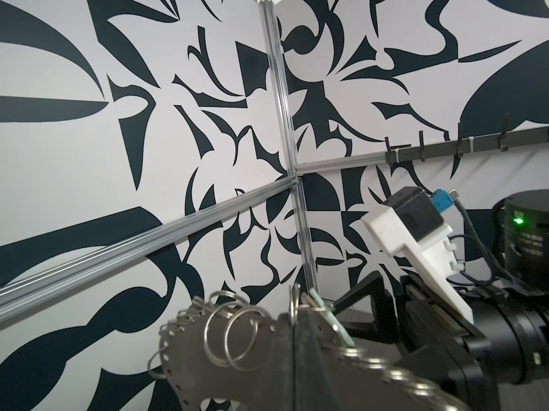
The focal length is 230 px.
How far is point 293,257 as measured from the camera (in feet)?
2.698

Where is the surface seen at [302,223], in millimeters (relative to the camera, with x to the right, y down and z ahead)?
(108, 60, 833)

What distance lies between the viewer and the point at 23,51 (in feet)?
1.041

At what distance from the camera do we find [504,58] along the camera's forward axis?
440mm

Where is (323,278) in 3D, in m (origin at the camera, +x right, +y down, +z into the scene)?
(0.188, 0.255, 0.862)

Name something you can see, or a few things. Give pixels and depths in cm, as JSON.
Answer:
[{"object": "green light", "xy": [517, 221], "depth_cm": 15.4}]

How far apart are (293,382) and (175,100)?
1.724ft

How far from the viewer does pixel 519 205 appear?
0.502ft

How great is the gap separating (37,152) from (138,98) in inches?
6.53

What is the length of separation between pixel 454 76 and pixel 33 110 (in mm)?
774

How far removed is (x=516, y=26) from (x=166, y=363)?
74.7 cm

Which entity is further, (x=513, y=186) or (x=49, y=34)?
(x=513, y=186)

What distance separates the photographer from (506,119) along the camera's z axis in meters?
0.431

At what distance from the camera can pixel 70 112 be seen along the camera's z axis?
0.355 m

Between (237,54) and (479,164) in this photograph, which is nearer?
(479,164)

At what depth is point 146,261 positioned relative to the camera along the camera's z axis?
440 millimetres

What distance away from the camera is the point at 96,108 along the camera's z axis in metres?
0.378

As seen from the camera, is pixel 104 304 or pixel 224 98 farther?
pixel 224 98
